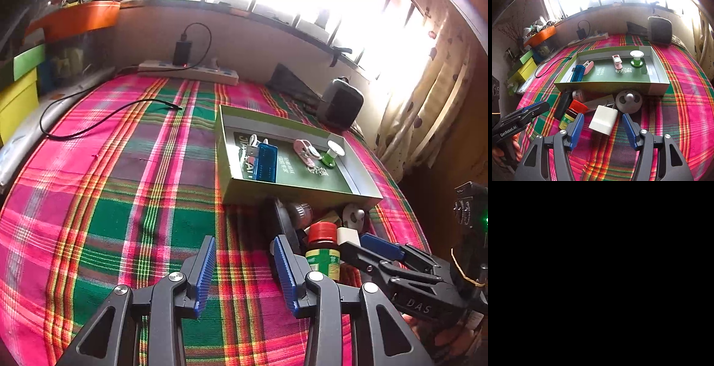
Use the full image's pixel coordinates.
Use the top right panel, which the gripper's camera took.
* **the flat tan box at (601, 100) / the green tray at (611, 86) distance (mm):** 31
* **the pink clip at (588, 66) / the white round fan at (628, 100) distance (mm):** 149
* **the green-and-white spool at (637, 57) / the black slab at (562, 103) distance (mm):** 196
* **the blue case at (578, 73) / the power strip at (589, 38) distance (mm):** 350
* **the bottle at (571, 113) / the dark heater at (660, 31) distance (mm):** 415
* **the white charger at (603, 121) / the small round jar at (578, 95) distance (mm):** 68
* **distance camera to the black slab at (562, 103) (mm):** 151
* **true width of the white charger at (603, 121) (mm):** 33
